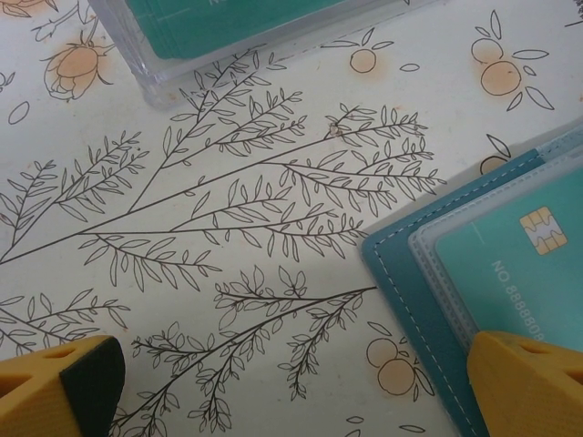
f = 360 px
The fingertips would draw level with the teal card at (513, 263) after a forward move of twelve millimetres.
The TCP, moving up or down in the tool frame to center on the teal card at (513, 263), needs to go twenty millimetres up.
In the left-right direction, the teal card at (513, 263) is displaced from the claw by fifty-eight millimetres right.
